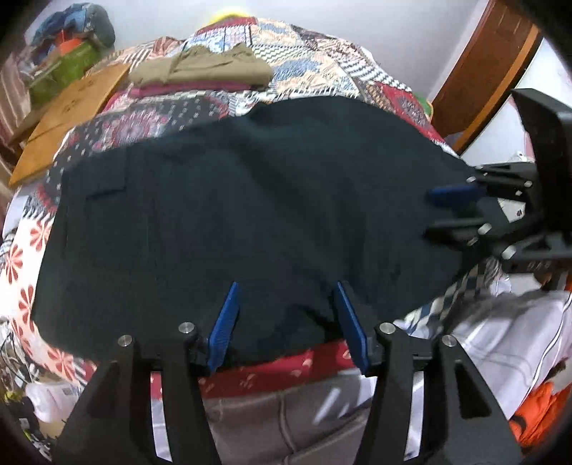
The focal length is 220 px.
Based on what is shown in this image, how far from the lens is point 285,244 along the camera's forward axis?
14.2cm

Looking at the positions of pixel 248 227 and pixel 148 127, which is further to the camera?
pixel 148 127

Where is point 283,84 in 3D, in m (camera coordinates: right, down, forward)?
(-0.006, -0.287, 0.362)

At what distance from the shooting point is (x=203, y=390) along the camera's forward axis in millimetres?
118

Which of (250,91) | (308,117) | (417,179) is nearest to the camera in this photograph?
(417,179)

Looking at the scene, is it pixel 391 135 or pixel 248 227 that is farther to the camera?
pixel 391 135

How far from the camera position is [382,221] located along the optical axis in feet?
0.48

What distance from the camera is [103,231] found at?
132 millimetres

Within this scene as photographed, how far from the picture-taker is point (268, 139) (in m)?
0.18

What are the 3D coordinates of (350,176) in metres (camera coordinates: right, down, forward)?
(0.050, -0.042, 0.162)

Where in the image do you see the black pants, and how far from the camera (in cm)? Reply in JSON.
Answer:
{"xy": [232, 215], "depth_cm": 15.1}

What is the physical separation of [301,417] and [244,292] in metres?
0.10

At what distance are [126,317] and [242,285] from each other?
0.09 metres

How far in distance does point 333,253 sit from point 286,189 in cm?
5.7

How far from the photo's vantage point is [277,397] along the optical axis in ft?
0.44

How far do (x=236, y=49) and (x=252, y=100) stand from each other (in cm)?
21.4

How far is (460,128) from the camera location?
4.653 ft

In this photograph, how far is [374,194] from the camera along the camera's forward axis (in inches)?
6.19
